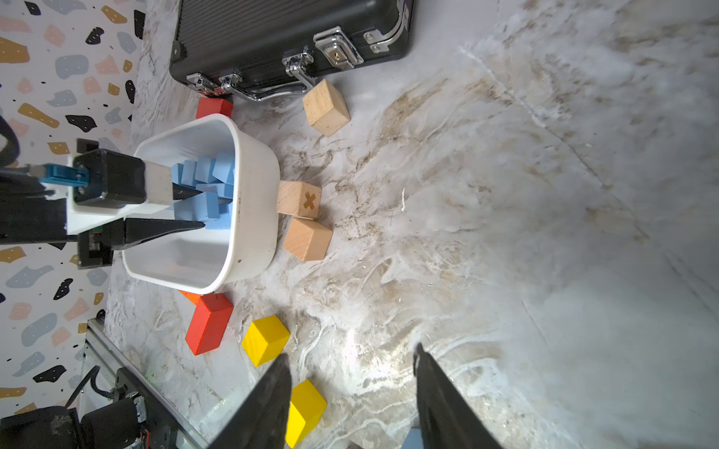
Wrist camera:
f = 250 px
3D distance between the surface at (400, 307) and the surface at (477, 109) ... 153 millimeters
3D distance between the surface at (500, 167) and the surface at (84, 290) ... 819 millimeters
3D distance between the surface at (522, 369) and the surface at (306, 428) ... 175 millimeters
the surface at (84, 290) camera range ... 546 millimeters
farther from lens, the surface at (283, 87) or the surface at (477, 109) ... the surface at (283, 87)
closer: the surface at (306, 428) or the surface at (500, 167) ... the surface at (500, 167)
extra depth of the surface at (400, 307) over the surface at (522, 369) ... 42 millimeters
